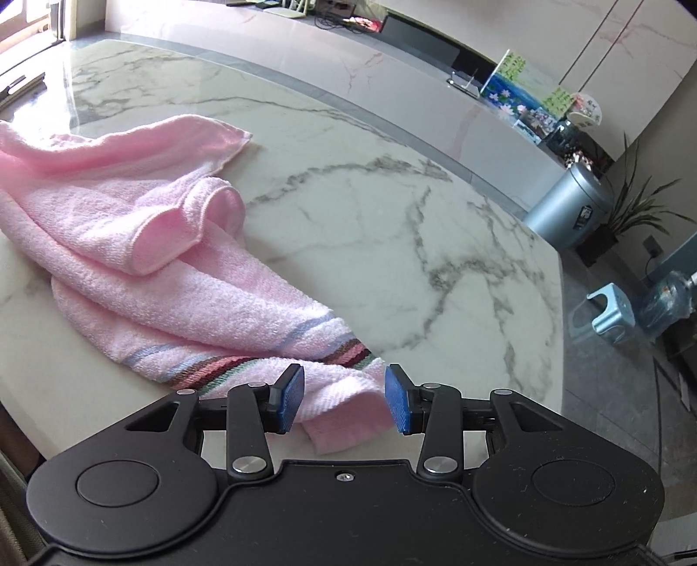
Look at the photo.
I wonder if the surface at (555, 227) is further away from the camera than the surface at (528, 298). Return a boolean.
True
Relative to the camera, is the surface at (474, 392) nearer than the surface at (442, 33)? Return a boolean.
True
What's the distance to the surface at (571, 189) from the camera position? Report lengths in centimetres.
101.3 centimetres
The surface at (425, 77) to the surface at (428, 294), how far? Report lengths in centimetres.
124.9 centimetres
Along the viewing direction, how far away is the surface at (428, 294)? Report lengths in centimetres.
33.1 centimetres
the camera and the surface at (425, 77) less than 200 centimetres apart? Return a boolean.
True
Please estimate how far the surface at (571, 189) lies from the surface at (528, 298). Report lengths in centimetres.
99.1 centimetres
